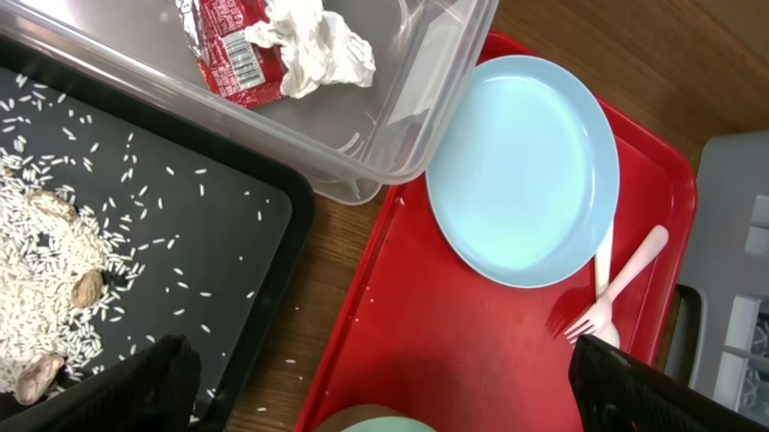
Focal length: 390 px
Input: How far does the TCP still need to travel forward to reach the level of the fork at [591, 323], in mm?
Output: 184
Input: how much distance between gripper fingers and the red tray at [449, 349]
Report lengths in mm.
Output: 229
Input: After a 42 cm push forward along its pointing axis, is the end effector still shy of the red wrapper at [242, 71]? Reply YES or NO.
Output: NO.
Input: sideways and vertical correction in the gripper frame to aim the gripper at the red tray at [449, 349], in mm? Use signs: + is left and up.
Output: (-51, -156)
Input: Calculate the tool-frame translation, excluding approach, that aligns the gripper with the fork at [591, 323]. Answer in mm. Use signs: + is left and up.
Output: (-175, -153)
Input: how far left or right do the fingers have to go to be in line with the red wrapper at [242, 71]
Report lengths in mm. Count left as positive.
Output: 90
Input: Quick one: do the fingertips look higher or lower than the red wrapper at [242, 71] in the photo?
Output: Lower.
